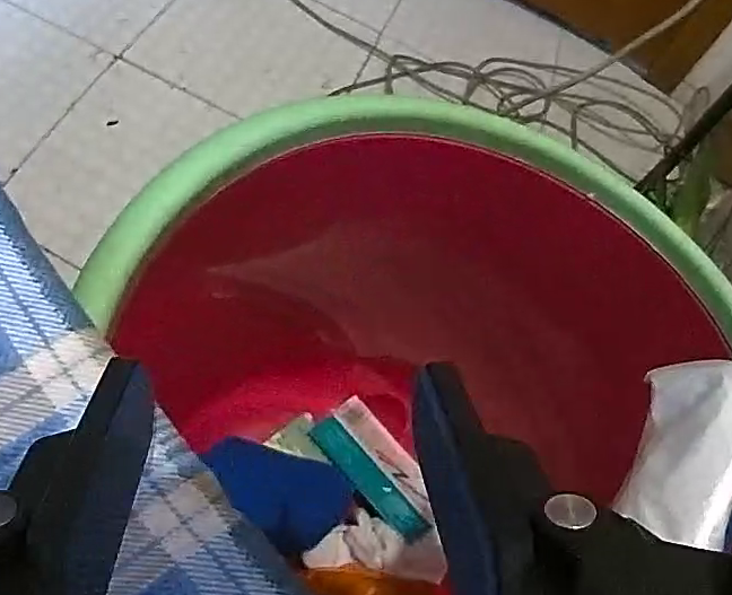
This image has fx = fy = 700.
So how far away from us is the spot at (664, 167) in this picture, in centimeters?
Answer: Around 61.7 centimeters.
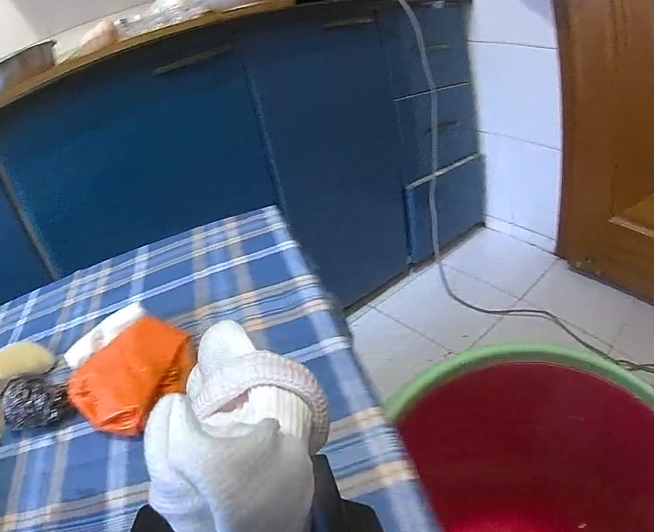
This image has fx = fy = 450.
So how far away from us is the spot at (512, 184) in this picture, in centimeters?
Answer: Around 135.0 centimeters.
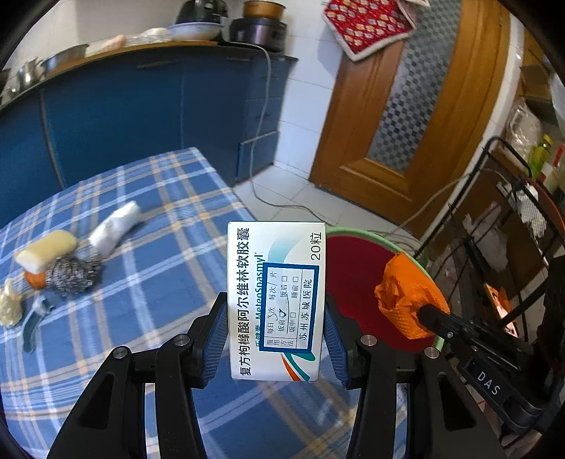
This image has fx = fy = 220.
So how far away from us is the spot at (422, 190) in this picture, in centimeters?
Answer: Around 104.7 centimeters.
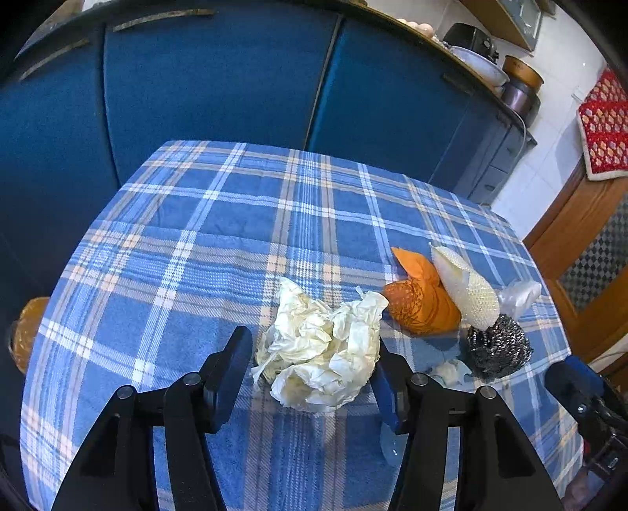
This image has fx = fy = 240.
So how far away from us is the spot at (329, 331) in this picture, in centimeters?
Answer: Around 9.7 centimeters.
